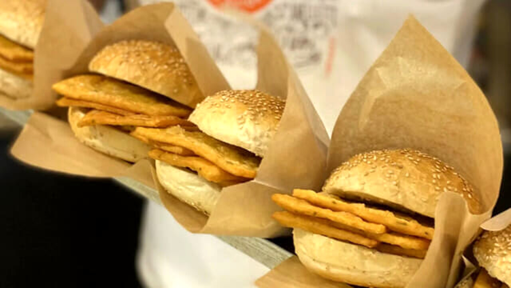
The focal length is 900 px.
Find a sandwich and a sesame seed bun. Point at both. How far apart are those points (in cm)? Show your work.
Sandwich: pixel (214, 145), depth ≈ 70.4 cm
Sesame seed bun: pixel (392, 192), depth ≈ 62.0 cm
Difference across the image ≈ 13.0 cm
Depth difference = 70.4 - 62.0 = 8.4 cm
Distance = √(difference across the image² + depth difference²) = √(13.0² + 8.4²) = 15.5 cm
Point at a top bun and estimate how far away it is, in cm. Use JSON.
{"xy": [399, 181], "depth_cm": 62.6}
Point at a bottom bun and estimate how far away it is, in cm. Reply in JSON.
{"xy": [353, 261], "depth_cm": 61.2}
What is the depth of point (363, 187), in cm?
62.8
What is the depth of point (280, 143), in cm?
65.9
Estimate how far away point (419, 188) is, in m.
0.624
